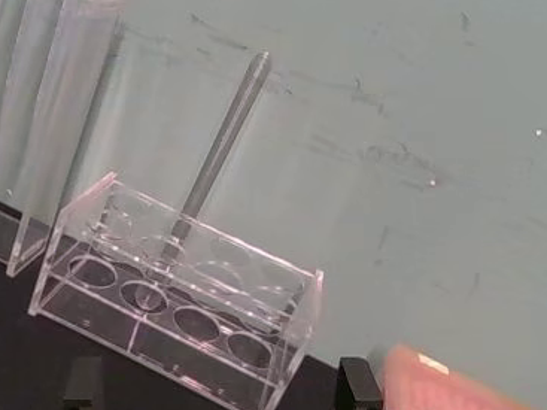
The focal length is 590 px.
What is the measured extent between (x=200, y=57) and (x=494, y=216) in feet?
0.67

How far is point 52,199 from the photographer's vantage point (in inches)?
16.18

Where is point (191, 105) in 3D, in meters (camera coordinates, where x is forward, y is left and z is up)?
(0.376, 0.053, 0.065)

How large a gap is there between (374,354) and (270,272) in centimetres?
9.3

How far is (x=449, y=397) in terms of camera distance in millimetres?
359

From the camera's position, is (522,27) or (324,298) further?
(324,298)

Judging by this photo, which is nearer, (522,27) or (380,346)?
(522,27)

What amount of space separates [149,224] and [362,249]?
0.14 metres

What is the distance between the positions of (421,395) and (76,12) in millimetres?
288

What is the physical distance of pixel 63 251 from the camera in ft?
1.15

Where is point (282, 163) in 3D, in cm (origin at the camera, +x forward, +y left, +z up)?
(38.0, -0.5, 2.7)

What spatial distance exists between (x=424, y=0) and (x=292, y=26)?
0.241ft

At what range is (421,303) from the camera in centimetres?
40.0

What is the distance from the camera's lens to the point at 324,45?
13.84 inches

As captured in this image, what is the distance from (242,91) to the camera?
36.8cm

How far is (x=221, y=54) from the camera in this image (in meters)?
0.36

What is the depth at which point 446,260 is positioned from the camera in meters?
0.39

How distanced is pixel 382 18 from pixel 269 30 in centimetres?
6.5

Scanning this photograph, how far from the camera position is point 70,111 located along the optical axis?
388 millimetres

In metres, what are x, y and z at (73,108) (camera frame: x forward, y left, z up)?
(0.387, 0.136, 0.066)
